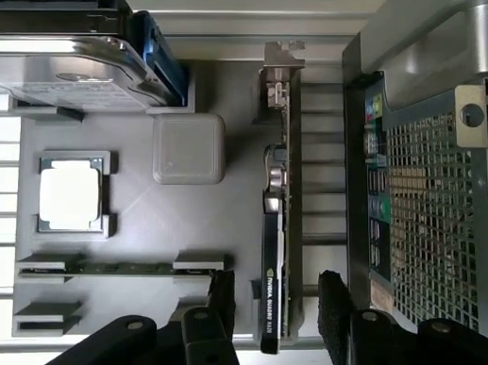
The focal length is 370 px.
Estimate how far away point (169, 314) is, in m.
0.278
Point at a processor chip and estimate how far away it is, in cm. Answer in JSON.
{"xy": [71, 196], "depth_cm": 26.9}
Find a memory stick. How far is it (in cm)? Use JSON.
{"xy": [126, 267], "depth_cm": 27.1}
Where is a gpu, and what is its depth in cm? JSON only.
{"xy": [276, 224], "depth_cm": 21.1}
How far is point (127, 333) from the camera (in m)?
0.089
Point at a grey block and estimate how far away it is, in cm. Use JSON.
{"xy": [189, 149], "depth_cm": 14.8}
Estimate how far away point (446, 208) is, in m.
0.171
